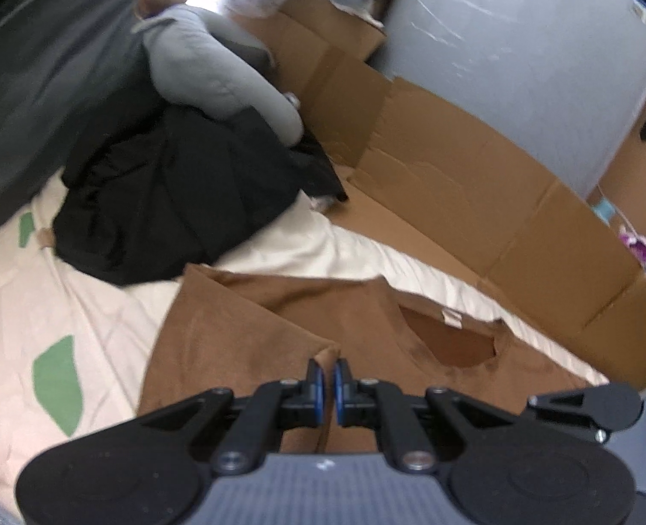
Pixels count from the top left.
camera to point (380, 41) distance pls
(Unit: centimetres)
40.4

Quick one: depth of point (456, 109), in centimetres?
40.2

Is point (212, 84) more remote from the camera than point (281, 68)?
nope

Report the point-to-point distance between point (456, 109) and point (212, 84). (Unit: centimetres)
33.4

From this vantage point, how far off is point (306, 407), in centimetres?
9.4

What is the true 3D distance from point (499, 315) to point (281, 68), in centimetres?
53.0

